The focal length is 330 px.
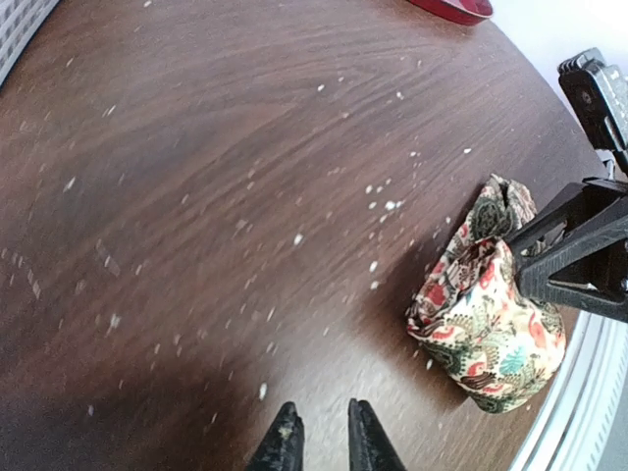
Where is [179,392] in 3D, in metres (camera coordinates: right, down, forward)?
(-0.059, 0.060, 0.117)

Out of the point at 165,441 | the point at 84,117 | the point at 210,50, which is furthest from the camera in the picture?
the point at 210,50

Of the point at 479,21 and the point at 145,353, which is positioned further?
the point at 479,21

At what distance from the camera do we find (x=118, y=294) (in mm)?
120

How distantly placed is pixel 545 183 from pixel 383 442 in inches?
12.28

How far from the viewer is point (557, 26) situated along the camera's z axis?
36.3 centimetres

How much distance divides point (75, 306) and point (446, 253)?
0.636ft

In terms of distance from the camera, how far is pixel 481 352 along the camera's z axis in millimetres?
137

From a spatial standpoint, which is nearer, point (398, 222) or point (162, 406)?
point (162, 406)

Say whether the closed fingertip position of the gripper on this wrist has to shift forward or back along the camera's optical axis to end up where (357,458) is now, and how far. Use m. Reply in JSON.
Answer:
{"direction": "back", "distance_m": 0.030}

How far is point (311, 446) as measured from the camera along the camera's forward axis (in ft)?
0.418

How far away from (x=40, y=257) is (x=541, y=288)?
0.772 ft

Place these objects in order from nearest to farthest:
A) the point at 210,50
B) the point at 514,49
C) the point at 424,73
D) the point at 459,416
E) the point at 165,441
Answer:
1. the point at 165,441
2. the point at 459,416
3. the point at 210,50
4. the point at 424,73
5. the point at 514,49

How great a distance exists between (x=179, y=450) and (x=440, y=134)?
0.835ft

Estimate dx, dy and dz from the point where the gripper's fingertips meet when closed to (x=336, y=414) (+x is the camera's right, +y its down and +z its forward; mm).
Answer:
(5, 25, 43)

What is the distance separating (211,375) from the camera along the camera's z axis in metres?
0.124

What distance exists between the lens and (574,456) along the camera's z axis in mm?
179

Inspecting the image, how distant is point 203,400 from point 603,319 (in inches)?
14.39

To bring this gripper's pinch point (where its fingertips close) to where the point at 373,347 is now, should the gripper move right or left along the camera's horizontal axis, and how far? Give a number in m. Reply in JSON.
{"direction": "right", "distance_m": 0.023}

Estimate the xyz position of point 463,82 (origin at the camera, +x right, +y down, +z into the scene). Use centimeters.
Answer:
(13.8, -16.0, 27.9)

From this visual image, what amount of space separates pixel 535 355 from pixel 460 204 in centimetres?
11.3

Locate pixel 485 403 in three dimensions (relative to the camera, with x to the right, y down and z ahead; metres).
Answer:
(0.085, 0.083, 0.145)

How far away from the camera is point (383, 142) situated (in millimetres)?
203

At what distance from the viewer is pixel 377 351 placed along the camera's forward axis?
0.154 meters

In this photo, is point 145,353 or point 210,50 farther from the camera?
point 210,50

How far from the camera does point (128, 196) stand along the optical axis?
134mm

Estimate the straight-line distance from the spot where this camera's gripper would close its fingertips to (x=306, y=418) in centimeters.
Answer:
4.6
